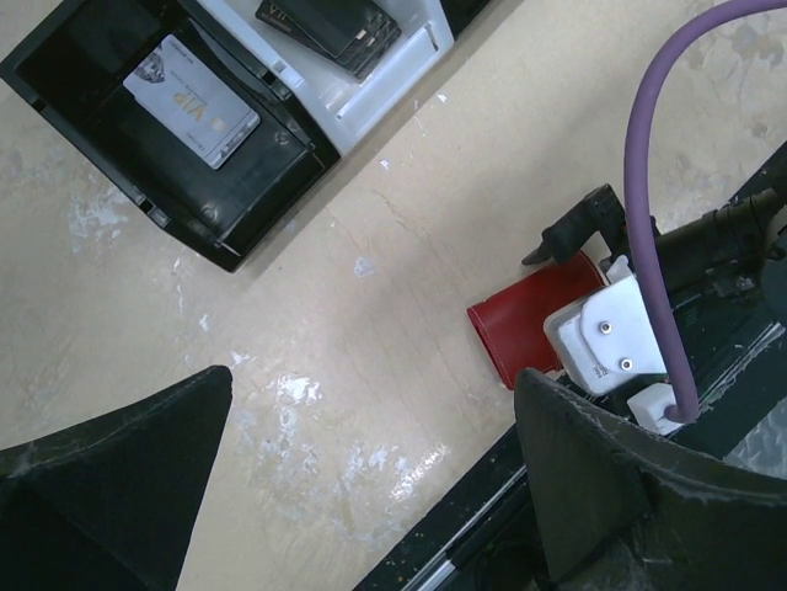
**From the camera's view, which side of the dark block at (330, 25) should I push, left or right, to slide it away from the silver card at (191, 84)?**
Left

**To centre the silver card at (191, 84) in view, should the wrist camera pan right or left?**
Left

